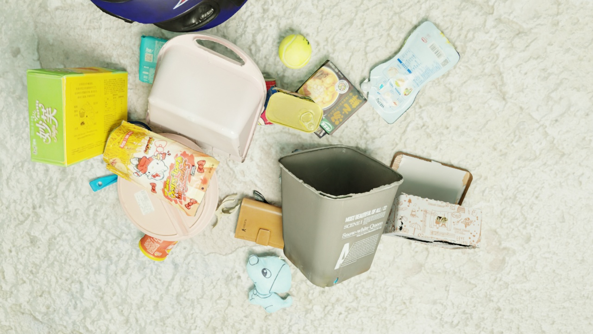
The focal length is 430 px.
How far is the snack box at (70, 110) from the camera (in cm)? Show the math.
Edge pixels: (29, 116), (127, 116)
Actual size ≈ 18.3 cm
Apparent size = 127 − 29 = 98 px
Distance = focal length × actual size / apparent size = 430 × 18.3 / 98 = 80.3 cm
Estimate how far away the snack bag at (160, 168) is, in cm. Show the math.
Edge pixels: (106, 142), (207, 188)
Actual size ≈ 21.9 cm
Apparent size = √((207 − 106)² + (188 − 142)²) = 111 px
Distance = focal length × actual size / apparent size = 430 × 21.9 / 111 = 84.8 cm
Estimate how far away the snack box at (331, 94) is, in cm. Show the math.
Edge pixels: (315, 134), (359, 91)
Actual size ≈ 12.5 cm
Apparent size = √((359 − 315)² + (134 − 91)²) = 62 px
Distance = focal length × actual size / apparent size = 430 × 12.5 / 62 = 86.7 cm
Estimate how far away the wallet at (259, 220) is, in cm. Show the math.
Edge pixels: (235, 229), (283, 242)
Actual size ≈ 11.2 cm
Apparent size = √((283 − 235)² + (242 − 229)²) = 50 px
Distance = focal length × actual size / apparent size = 430 × 11.2 / 50 = 96.3 cm
